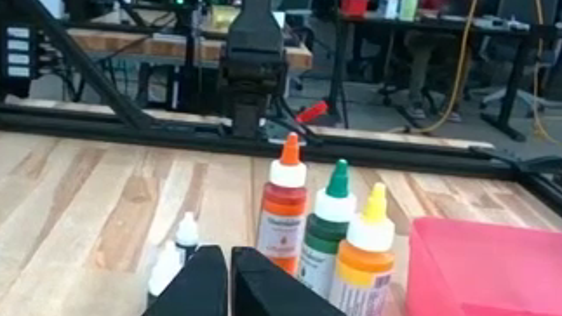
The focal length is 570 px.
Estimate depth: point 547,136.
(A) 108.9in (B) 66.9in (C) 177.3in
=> C
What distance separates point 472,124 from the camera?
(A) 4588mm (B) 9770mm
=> A
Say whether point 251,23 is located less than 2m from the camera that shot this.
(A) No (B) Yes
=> B
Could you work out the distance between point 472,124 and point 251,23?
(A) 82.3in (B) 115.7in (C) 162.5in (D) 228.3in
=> C
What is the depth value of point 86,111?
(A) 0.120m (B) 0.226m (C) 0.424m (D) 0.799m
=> D
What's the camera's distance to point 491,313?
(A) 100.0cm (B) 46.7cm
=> B
